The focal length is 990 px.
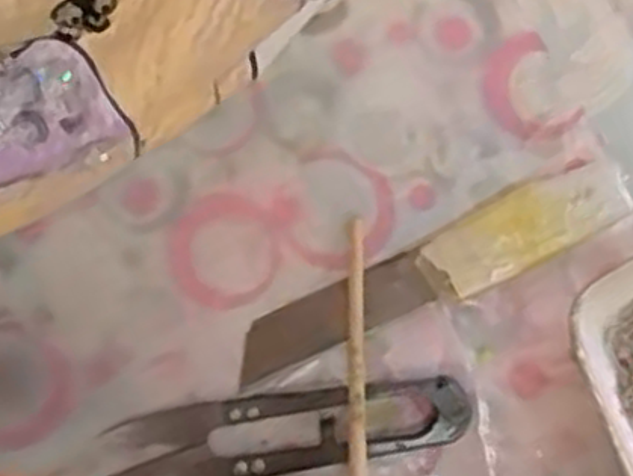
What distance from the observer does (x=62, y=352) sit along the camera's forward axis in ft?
0.97

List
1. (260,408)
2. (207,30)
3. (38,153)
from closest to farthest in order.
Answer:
(207,30), (38,153), (260,408)

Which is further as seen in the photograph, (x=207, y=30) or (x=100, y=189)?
(x=100, y=189)

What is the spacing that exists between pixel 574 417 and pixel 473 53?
0.11 metres

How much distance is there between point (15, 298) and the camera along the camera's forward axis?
0.972ft

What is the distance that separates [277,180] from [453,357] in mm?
74

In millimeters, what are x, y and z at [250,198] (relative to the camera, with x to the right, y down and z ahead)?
(-20, -12, 299)

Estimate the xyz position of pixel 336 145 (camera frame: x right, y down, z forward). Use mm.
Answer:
(6, -28, 300)

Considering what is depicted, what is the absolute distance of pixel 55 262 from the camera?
0.976 feet

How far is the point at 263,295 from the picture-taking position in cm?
29.6

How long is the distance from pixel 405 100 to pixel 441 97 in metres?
0.01

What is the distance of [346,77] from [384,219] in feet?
0.15

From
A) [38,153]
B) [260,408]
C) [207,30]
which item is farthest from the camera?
[260,408]

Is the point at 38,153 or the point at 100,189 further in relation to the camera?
the point at 100,189

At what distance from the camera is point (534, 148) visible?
29.7cm

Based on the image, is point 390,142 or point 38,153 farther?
point 390,142

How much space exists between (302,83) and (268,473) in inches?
4.53

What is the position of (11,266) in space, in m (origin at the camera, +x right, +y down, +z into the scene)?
(-0.089, 0.008, 0.297)

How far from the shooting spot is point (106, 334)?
0.30 metres

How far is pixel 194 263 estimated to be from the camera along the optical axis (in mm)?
297

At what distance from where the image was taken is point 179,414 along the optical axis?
0.963 feet

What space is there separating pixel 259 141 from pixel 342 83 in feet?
0.10

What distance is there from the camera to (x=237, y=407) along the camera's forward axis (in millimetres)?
288
